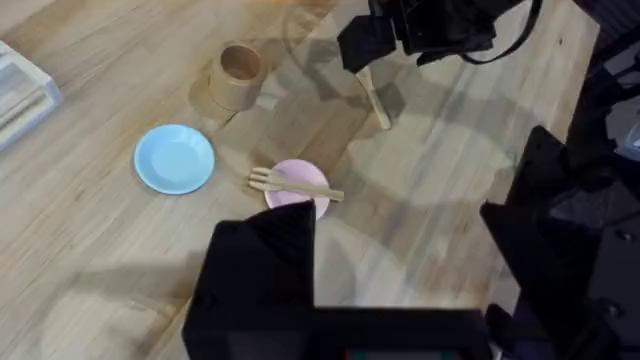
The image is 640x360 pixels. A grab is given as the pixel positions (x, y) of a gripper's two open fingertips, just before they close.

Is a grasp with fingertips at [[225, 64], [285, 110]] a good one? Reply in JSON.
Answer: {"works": false, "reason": "finger_hits_object"}

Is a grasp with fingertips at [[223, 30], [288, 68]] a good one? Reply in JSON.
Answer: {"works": false, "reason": "misses"}

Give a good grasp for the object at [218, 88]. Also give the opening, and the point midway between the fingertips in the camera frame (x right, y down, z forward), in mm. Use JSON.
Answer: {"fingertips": [[202, 67], [271, 89]], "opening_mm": 80, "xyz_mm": [-92, -121, 422]}

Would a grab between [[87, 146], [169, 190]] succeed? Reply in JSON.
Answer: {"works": false, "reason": "finger_hits_object"}

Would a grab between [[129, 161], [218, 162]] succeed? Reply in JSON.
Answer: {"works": true}

